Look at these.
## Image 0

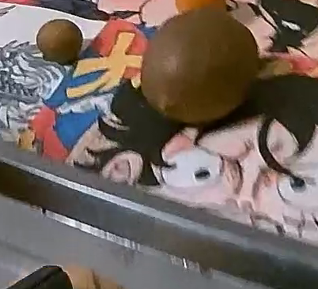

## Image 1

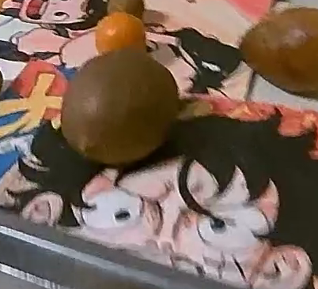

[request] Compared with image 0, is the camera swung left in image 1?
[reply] No.
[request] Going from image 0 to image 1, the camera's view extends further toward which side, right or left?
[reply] Right.
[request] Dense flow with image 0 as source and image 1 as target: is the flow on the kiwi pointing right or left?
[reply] Left.
